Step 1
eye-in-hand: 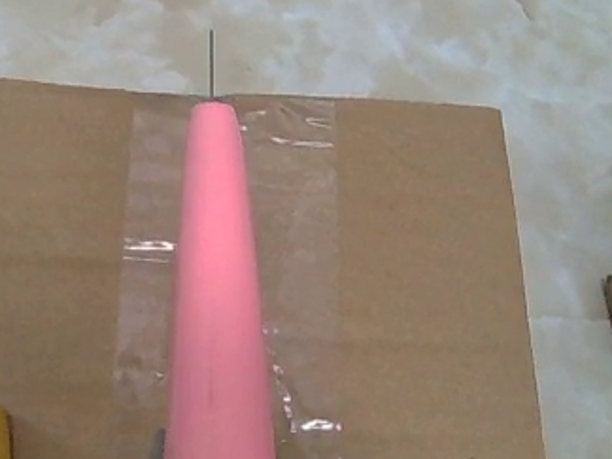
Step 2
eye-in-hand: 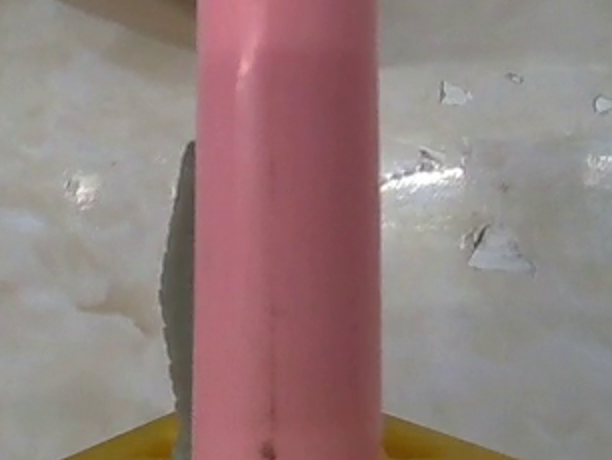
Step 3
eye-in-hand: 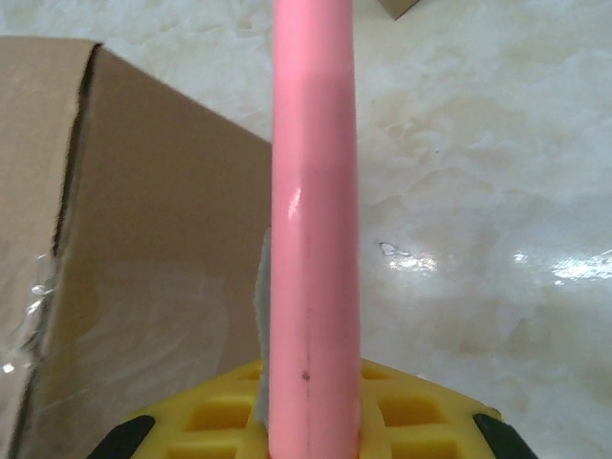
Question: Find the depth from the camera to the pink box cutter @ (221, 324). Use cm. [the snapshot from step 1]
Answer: 8.9 cm.

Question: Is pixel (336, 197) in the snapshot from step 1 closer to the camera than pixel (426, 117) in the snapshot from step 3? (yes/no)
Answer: Yes.

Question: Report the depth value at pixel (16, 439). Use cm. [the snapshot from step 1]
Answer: 13.3 cm.

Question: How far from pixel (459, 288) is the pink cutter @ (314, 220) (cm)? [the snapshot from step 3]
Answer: 16.9 cm.

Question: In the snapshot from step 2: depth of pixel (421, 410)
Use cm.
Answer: 21.6 cm.

